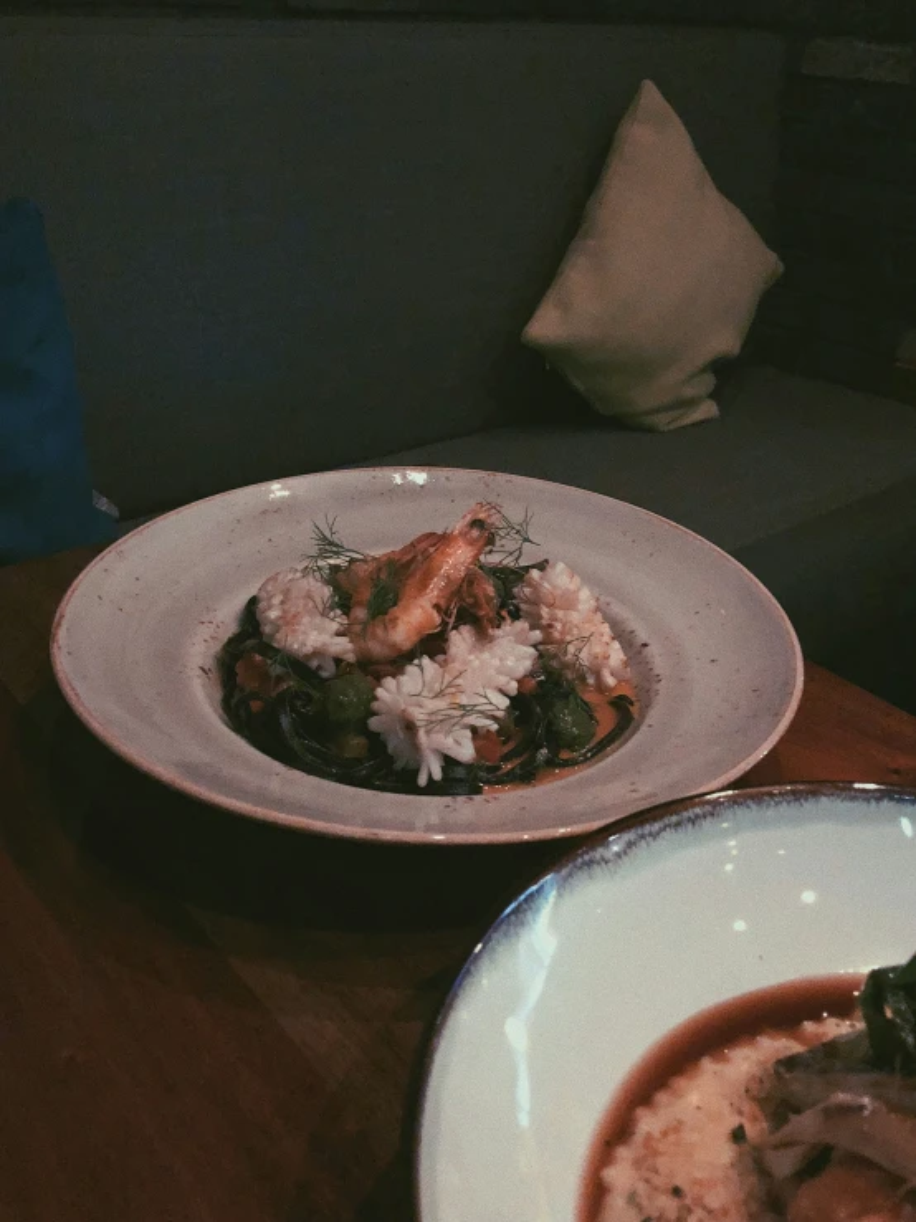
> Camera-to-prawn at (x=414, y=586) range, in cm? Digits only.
58.6
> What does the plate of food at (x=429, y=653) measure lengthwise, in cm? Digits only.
28.1
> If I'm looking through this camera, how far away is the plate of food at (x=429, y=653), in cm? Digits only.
58.7
